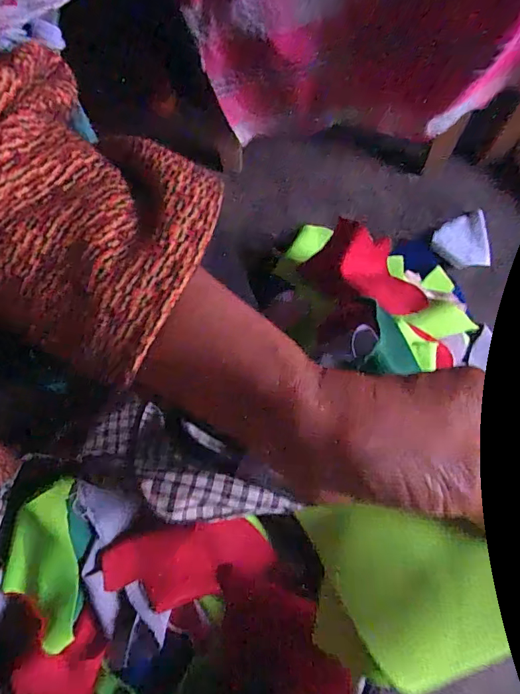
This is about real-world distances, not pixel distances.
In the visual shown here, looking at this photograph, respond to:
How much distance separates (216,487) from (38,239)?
0.326 meters

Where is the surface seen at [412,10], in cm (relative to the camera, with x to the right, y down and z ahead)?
(15.4, -33.9, 43.7)

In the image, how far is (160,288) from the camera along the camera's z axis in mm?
172

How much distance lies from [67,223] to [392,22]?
46.7 centimetres

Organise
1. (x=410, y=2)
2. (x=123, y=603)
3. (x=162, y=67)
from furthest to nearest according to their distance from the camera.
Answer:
(x=162, y=67) → (x=123, y=603) → (x=410, y=2)

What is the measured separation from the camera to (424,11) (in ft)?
1.416

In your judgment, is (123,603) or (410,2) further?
(123,603)

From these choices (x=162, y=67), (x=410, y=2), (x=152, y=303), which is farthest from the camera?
(x=162, y=67)

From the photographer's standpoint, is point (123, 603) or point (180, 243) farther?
point (123, 603)

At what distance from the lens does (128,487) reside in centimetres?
50.3

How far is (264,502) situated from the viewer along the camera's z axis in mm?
443

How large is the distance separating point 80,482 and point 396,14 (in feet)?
2.008

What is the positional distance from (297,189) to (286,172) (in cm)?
3.6

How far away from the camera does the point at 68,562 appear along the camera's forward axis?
0.479 meters

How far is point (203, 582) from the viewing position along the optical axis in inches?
18.97

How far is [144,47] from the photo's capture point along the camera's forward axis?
54.9cm

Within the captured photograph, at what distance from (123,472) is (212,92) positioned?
1.679 ft

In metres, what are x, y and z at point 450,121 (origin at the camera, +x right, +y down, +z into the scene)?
(0.232, -0.275, 0.531)

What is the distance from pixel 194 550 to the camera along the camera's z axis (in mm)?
490

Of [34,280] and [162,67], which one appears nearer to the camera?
[34,280]

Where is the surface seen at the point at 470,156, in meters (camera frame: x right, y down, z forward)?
(0.348, -0.315, 0.718)

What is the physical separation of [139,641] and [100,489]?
0.537 ft

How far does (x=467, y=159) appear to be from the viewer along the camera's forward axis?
724mm
